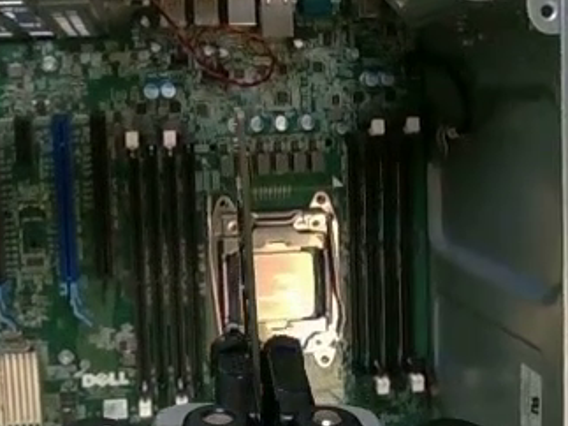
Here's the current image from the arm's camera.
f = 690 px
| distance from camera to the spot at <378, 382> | 40.6 cm |
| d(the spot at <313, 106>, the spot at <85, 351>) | 18.9 cm |
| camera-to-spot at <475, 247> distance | 36.5 cm |
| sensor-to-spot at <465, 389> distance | 38.6 cm |
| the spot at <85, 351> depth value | 38.6 cm |
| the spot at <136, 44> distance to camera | 37.1 cm |
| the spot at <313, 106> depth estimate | 39.5 cm |
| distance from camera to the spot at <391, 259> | 41.3 cm |
